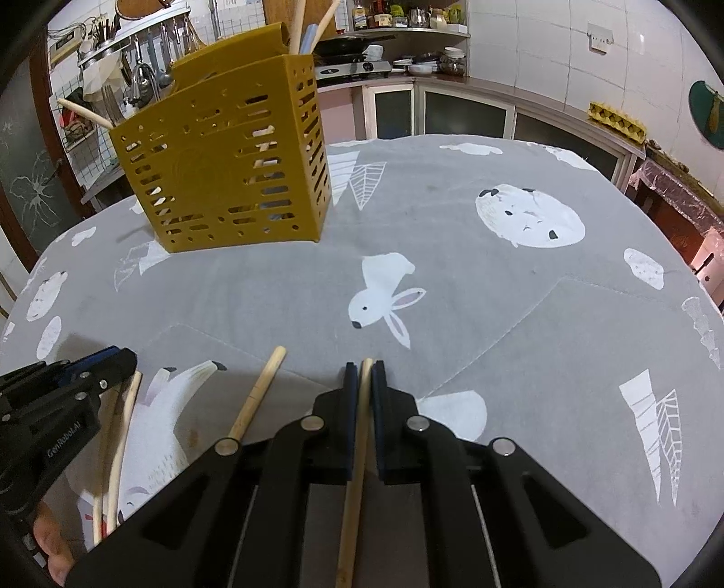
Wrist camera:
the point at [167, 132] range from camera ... 12 cm
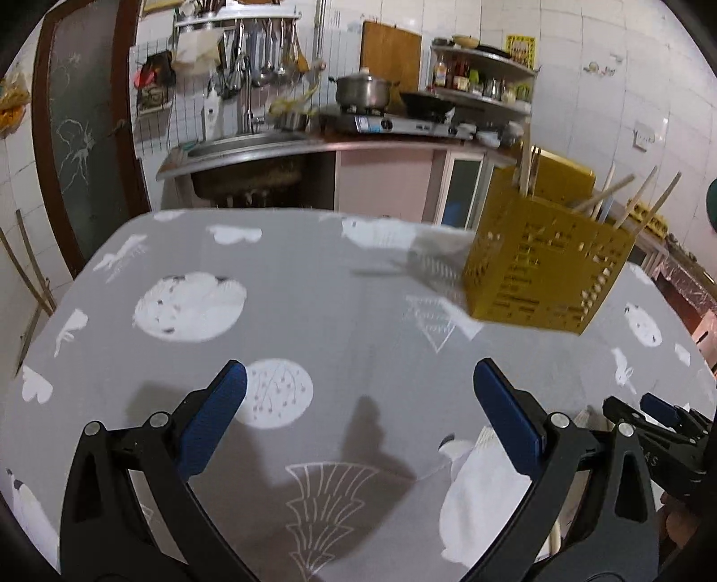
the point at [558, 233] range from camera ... 18 cm
